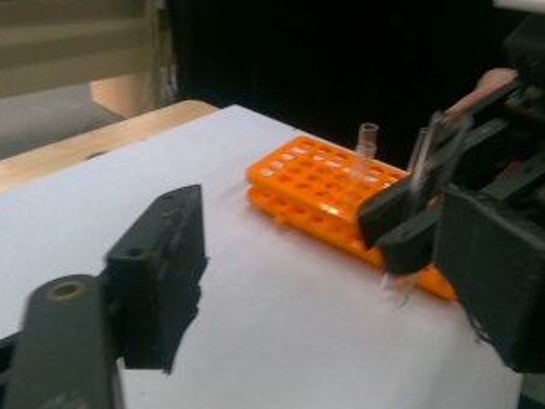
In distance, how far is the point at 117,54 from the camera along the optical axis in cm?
165.3

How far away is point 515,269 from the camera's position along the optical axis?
7.5 centimetres

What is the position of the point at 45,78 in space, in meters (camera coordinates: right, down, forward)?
(-0.863, -0.481, 1.484)

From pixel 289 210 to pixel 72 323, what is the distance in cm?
34.4

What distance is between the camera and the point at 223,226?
402 millimetres

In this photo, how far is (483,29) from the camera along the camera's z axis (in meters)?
0.857

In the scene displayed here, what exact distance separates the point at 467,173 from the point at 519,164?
0.029 m

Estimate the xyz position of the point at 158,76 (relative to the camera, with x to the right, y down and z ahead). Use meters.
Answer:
(-0.516, -0.581, 1.768)

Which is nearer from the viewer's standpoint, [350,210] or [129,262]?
[129,262]

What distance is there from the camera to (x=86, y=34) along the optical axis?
1519 mm

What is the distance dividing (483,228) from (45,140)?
6.712 ft

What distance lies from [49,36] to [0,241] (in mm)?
1375

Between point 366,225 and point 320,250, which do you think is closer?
point 366,225

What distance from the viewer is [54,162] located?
50.2cm

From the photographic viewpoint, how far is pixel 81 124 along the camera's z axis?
1964mm

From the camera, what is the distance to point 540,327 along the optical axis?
0.073 m

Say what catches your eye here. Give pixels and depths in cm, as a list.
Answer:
- orange rack (305, 180): 40.1 cm

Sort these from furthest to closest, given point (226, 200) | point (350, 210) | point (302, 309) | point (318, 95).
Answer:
point (318, 95) > point (226, 200) > point (350, 210) > point (302, 309)
